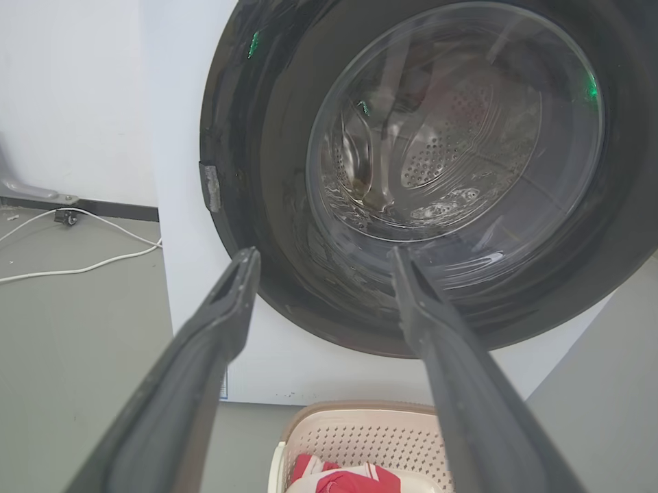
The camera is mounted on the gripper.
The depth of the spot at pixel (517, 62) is 32.4 cm.
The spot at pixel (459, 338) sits 6.9 cm from the camera.
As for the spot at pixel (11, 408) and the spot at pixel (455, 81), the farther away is the spot at pixel (11, 408).
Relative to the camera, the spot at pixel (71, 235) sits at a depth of 100.8 cm.
